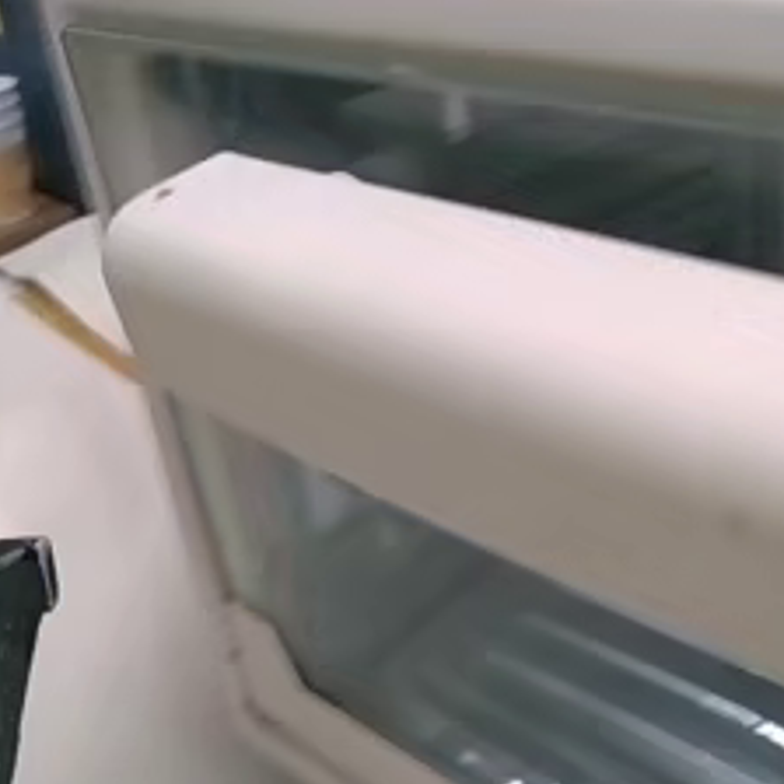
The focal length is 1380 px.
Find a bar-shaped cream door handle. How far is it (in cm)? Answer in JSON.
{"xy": [628, 432], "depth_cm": 11.6}
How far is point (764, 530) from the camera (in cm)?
10.6
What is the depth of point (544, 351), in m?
0.124
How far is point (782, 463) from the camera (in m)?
0.103
